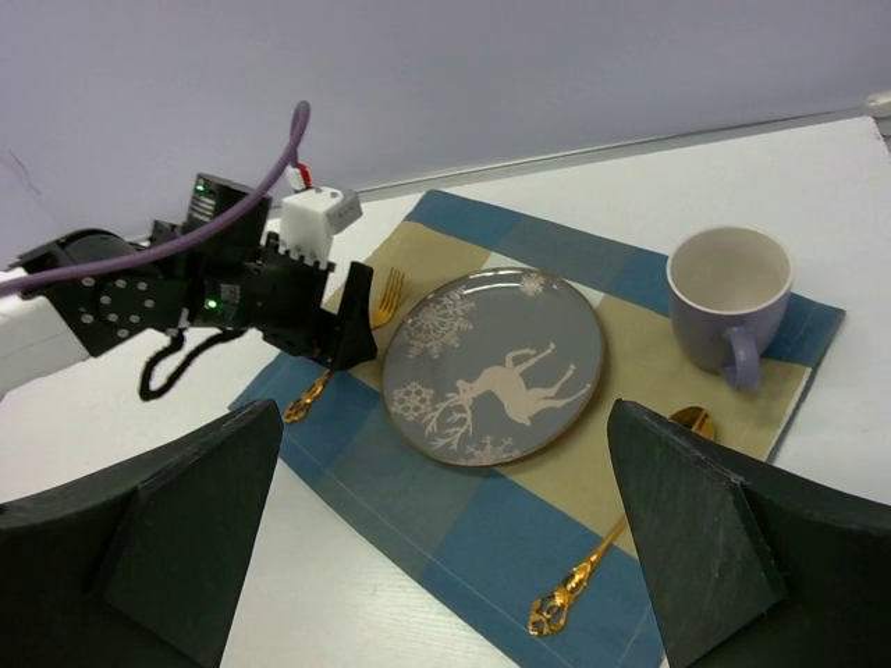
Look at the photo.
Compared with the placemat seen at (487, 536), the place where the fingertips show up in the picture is higher.
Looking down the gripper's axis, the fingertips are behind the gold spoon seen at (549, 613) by 22mm.
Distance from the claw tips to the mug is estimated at 354mm.
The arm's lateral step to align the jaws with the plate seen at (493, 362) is 48mm right.
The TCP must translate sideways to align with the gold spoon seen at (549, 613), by 77mm right.
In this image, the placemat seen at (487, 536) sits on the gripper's right.
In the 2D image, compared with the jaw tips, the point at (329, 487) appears lower.
